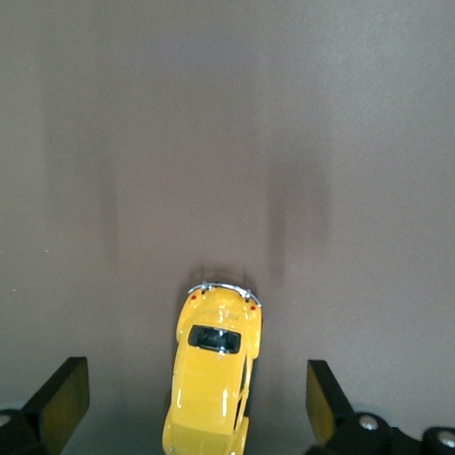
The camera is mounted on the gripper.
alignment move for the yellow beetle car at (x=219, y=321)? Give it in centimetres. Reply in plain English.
Shift it 0.8 centimeters right and 1.4 centimeters up.
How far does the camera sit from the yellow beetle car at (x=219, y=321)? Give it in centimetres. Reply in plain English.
18.3 centimeters from the camera.
